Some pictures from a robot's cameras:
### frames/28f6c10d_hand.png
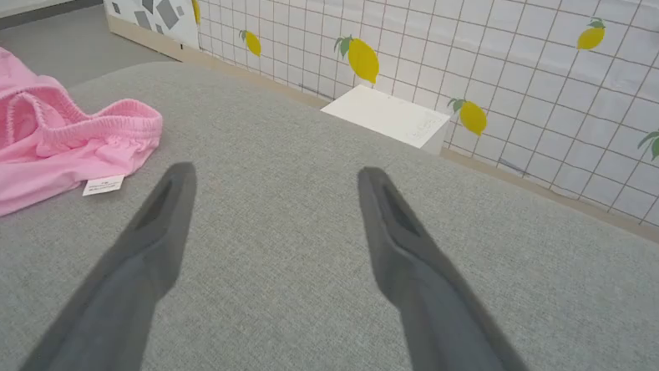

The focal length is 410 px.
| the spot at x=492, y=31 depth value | 71.8 cm |
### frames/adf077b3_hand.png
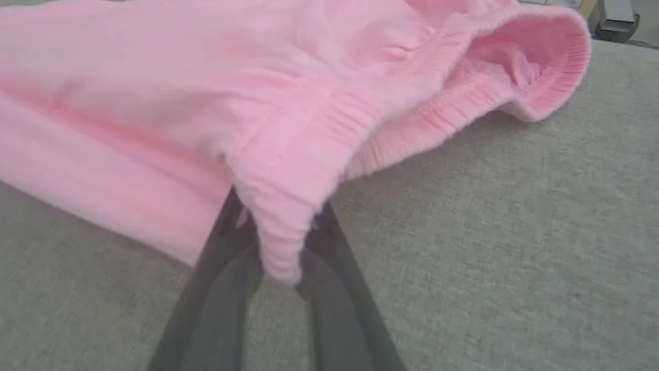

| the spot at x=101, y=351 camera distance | 13.8 cm |
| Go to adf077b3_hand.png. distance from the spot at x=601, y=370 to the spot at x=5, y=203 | 23.6 cm |
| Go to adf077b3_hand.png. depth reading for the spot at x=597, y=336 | 14.5 cm |
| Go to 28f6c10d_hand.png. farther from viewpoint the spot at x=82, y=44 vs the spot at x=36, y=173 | The spot at x=82, y=44 |
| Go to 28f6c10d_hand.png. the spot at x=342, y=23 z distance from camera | 86.4 cm |
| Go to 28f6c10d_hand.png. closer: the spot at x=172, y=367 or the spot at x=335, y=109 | The spot at x=172, y=367 |
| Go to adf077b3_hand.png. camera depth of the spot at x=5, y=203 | 17.0 cm |
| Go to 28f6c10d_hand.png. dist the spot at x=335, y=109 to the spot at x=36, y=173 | 63.2 cm |
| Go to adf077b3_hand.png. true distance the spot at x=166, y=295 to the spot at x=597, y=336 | 14.1 cm |
